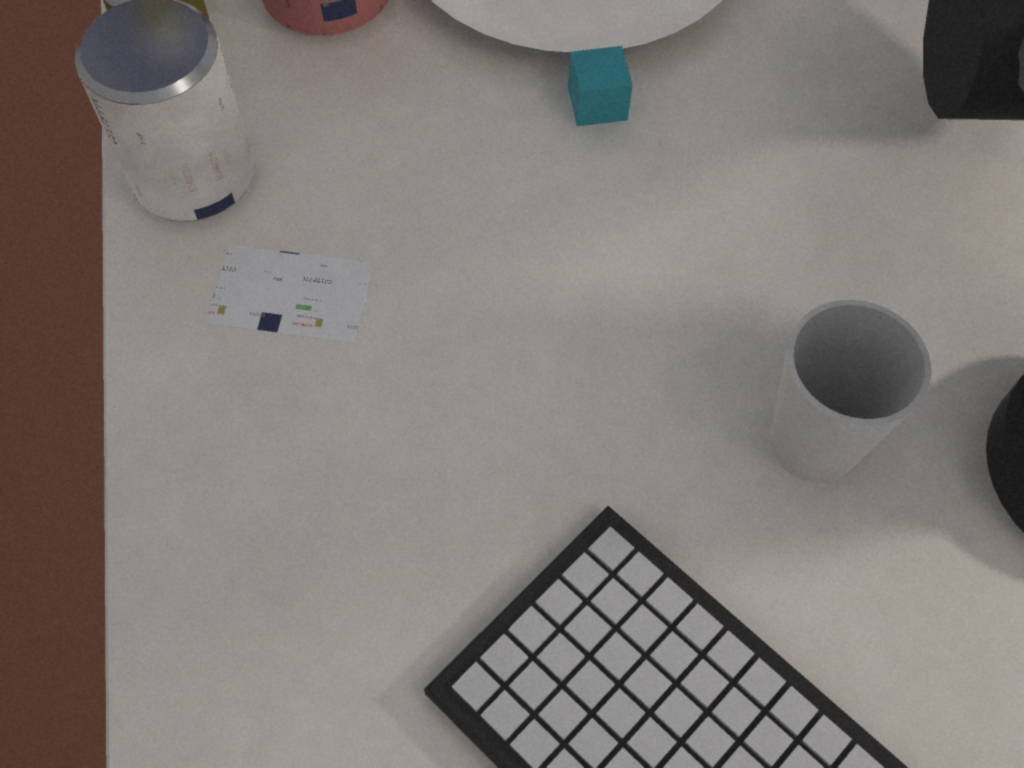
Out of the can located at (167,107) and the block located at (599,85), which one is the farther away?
The block
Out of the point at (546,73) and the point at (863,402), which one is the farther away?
The point at (546,73)
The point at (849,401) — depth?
Roughly 0.619 meters
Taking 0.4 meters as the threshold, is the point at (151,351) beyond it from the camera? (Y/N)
Y
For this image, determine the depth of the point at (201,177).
Roughly 0.660 meters
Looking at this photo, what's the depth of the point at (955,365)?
Roughly 0.651 meters
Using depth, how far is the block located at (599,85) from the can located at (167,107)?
Roughly 0.252 meters
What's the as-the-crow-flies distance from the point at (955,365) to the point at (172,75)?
Roughly 0.447 meters
